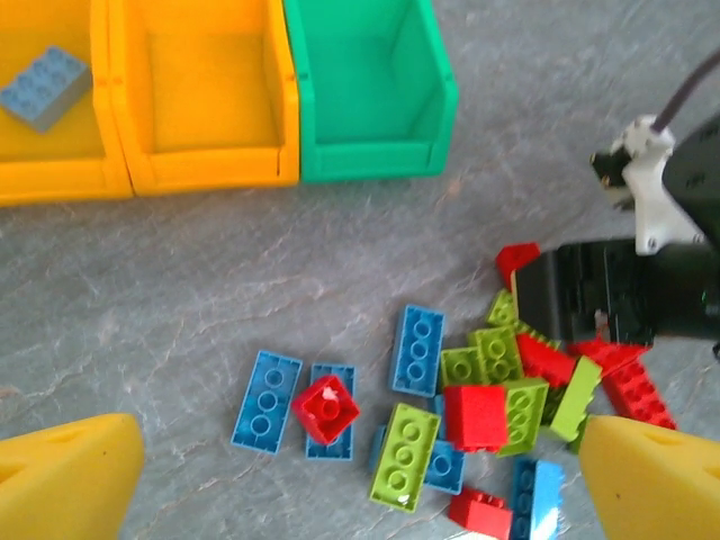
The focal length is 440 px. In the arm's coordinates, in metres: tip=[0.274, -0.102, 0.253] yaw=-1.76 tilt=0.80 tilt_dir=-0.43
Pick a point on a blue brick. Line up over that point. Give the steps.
Blue brick: pixel (261, 422)
Going straight down, the gripper lands at: (288, 422)
Offset right in the picture ≈ -0.018 m
Offset up in the picture ≈ 0.000 m
Picture right, in the arm's axes = (cos(yaw), sin(yaw)) = (cos(-1.76), sin(-1.76)) = (-0.188, -0.982)
Picture up, in the arm's axes = (-sin(yaw), cos(yaw)) = (0.982, -0.188)
Move = offset right * picture right + offset up * picture up = -0.018 * (-0.188, -0.982) + 0.000 * (0.982, -0.188) = (0.003, 0.018) m
Goal = tip + move = (0.274, -0.102) + (0.003, 0.018) = (0.277, -0.084) m
Distance to move = sqrt(0.003^2 + 0.018^2) = 0.018 m
Lined up before moving (within 0.02 m)? 0.018 < 0.02, so yes
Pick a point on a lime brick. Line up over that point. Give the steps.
Lime brick: pixel (408, 443)
Going straight down, the gripper lands at: (288, 422)
Offset right in the picture ≈ 0.080 m
Offset up in the picture ≈ -0.015 m
Picture right, in the arm's axes = (cos(yaw), sin(yaw)) = (cos(-1.76), sin(-1.76)) = (-0.188, -0.982)
Picture up, in the arm's axes = (-sin(yaw), cos(yaw)) = (0.982, -0.188)
Move = offset right * picture right + offset up * picture up = 0.080 * (-0.188, -0.982) + (-0.015) * (0.982, -0.188) = (-0.030, -0.076) m
Goal = tip + move = (0.274, -0.102) + (-0.030, -0.076) = (0.244, -0.178) m
Distance to move = sqrt((-0.030)^2 + (-0.076)^2) = 0.082 m
Lined up before moving (within 0.02 m)? 0.082 >= 0.02, so no
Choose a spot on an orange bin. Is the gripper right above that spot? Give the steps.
Orange bin: pixel (204, 90)
Going straight down, the gripper lands at: (288, 422)
Offset right in the picture ≈ -0.083 m
Offset up in the picture ≈ 0.271 m
Picture right, in the arm's axes = (cos(yaw), sin(yaw)) = (cos(-1.76), sin(-1.76)) = (-0.188, -0.982)
Picture up, in the arm's axes = (-sin(yaw), cos(yaw)) = (0.982, -0.188)
Move = offset right * picture right + offset up * picture up = -0.083 * (-0.188, -0.982) + 0.271 * (0.982, -0.188) = (0.282, 0.031) m
Goal = tip + move = (0.274, -0.102) + (0.282, 0.031) = (0.556, -0.071) m
Distance to move = sqrt(0.282^2 + 0.031^2) = 0.284 m
Lined up (within 0.02 m)? 0.284 >= 0.02, so no
